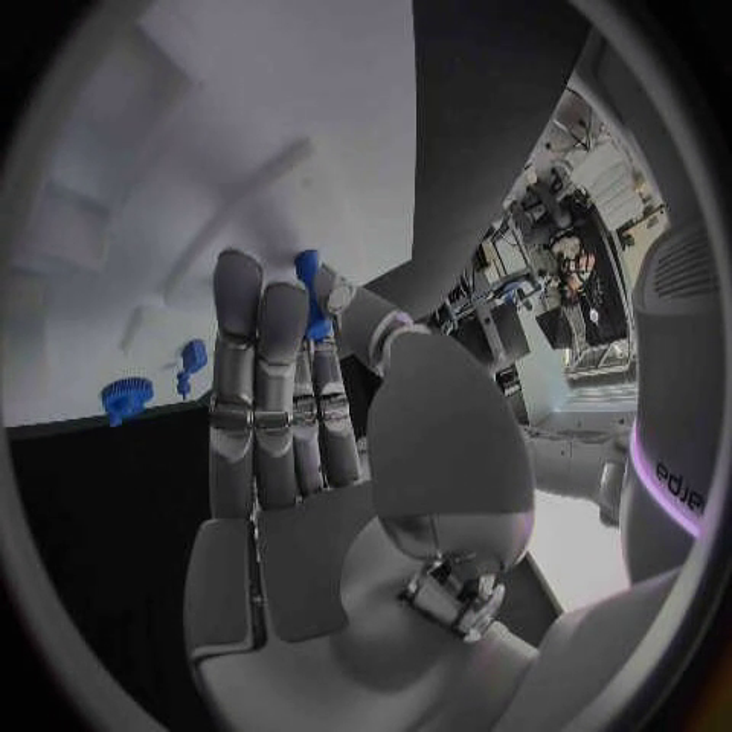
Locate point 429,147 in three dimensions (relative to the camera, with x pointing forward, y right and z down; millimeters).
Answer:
(90, 41, -102)

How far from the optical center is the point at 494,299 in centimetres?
111.4

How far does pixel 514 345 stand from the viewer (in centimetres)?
102.3

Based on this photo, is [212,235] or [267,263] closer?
[212,235]

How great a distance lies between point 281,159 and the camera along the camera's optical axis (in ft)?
0.215

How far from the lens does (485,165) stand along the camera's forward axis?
111mm

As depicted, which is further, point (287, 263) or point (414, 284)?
point (414, 284)

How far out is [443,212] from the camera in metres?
0.157

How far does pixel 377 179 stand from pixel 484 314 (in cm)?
120.8

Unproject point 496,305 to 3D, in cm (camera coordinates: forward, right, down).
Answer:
(112.5, 88.3, -30.2)

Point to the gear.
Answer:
[125, 400]

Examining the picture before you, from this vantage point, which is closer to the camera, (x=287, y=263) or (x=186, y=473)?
(x=287, y=263)

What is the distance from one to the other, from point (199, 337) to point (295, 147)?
0.490ft

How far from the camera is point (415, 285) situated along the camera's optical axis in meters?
0.313

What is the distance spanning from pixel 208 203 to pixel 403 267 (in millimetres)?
209

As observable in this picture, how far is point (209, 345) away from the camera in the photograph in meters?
0.165

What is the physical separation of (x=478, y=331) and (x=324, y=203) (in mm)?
1308

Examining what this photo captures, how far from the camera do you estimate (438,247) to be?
0.719 feet
